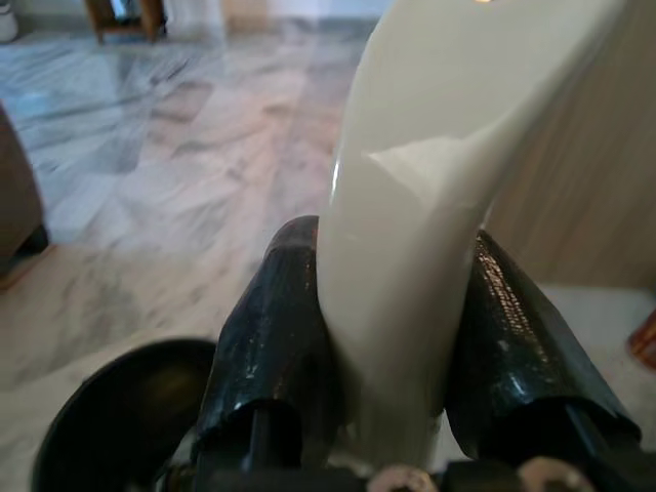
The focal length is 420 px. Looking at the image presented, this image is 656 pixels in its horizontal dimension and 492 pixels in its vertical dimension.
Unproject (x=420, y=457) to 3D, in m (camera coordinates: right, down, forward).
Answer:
(0.016, 0.038, 0.071)

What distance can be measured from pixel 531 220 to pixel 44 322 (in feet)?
3.668

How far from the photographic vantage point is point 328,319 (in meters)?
0.062

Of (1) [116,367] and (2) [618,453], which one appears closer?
(2) [618,453]

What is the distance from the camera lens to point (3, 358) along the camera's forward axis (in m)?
0.887

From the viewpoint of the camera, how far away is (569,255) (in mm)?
953

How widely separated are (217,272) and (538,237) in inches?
30.27

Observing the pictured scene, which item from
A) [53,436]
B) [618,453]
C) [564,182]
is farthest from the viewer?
[564,182]

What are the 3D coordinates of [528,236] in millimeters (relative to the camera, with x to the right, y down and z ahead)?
(445, -7, 930)

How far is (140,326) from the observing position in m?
0.933

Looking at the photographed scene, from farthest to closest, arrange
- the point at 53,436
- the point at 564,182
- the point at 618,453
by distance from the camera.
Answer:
the point at 564,182
the point at 53,436
the point at 618,453

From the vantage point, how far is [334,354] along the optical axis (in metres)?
0.062

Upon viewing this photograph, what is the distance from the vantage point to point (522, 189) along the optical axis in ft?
2.833

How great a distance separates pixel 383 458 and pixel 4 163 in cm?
111.2

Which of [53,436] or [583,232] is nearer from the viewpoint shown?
[53,436]

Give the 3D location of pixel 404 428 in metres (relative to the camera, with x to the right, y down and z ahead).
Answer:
(0.012, 0.030, 0.066)

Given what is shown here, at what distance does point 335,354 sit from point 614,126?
934 mm

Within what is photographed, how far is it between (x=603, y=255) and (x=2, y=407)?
1.312m

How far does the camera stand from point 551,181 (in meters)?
0.850

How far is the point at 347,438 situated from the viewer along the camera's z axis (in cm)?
6.8

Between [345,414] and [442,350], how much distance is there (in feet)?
0.061

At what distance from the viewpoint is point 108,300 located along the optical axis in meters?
0.989
